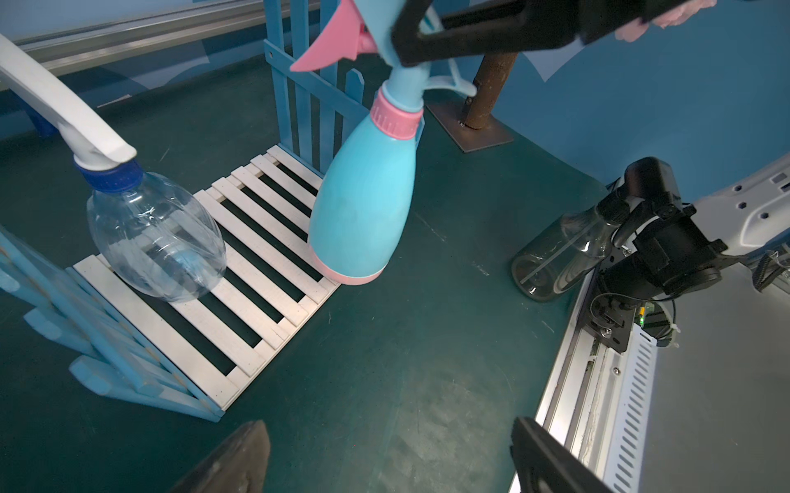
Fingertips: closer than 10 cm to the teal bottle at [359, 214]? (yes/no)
No.
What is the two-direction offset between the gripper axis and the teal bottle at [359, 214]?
Left: 2.3 cm / up: 2.6 cm.
